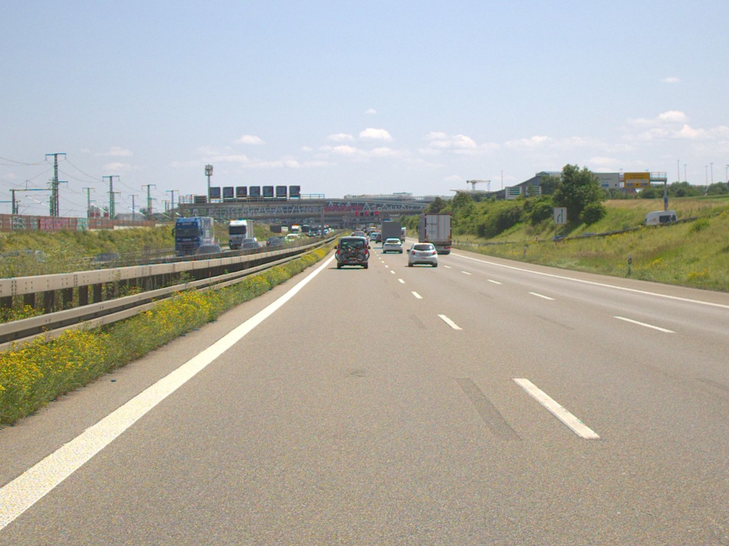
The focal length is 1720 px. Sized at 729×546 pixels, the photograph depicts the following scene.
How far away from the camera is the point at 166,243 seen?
33092mm

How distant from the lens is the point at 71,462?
11804 millimetres

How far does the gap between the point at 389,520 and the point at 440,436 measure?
4.03 meters

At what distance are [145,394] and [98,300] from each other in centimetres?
724

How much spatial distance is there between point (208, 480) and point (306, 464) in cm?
99

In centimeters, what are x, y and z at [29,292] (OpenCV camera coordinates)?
(-353, 20, 1817)

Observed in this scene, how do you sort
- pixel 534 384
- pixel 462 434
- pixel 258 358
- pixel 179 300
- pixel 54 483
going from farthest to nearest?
1. pixel 179 300
2. pixel 258 358
3. pixel 534 384
4. pixel 462 434
5. pixel 54 483

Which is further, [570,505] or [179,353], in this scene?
[179,353]

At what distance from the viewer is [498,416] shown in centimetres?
1504

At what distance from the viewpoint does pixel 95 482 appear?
35.6 ft

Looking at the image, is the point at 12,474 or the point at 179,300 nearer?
the point at 12,474

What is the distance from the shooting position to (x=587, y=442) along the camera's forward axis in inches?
517

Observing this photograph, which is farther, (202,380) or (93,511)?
(202,380)

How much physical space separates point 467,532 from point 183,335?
17.0 meters

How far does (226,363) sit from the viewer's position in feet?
69.8

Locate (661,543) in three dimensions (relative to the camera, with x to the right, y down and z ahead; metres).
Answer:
(1.52, 1.38, 8.81)

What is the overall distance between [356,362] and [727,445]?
29.8 feet

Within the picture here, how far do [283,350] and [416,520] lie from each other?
14420 millimetres

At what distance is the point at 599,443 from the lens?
13.1m

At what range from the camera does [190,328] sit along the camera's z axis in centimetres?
2679

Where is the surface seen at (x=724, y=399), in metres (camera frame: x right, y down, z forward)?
(3.51, 1.23, 16.74)

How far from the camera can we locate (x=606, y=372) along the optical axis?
19.9 metres

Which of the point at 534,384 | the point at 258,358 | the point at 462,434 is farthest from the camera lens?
the point at 258,358
